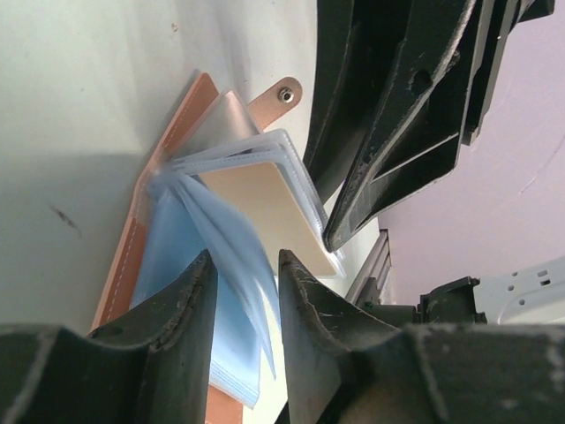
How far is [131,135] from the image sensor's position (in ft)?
0.503

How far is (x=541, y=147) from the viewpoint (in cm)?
64.7

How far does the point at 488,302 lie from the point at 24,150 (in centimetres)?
42.4

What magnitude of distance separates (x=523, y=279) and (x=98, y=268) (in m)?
0.397

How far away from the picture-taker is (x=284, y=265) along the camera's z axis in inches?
4.95

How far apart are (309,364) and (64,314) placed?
0.091m

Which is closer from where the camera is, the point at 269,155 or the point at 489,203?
the point at 269,155

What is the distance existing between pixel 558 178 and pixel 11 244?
0.759 metres

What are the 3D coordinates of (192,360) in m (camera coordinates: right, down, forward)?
(-0.020, 0.033, 0.084)

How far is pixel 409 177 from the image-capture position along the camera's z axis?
19.8 cm

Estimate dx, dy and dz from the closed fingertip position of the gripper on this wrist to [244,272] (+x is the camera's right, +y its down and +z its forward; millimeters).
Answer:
(-1, 6, 3)

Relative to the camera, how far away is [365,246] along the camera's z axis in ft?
1.877

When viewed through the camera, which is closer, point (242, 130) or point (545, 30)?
point (242, 130)

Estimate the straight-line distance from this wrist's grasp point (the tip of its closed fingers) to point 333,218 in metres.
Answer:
0.048

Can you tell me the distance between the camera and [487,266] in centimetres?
71.7

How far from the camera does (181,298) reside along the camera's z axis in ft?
0.306

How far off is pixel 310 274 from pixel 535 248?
0.708 meters

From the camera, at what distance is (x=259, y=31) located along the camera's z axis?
0.283 meters

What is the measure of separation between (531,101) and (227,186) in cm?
65.7

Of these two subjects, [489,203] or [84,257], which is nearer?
[84,257]

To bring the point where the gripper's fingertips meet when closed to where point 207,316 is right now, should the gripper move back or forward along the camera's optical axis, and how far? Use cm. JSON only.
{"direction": "back", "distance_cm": 3.8}

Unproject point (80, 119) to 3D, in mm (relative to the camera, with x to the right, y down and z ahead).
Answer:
(-73, -33, 131)

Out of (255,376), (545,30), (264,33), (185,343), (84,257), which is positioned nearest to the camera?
(185,343)

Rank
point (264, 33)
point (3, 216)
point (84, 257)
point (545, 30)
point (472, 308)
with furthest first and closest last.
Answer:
1. point (545, 30)
2. point (472, 308)
3. point (264, 33)
4. point (84, 257)
5. point (3, 216)

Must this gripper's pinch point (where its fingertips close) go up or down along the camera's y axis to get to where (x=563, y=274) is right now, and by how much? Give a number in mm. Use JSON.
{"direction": "down", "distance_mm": 38}

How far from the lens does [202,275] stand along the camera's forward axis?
11.2cm

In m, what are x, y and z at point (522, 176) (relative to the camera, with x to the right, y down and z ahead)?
(0.399, -0.060, 0.666)
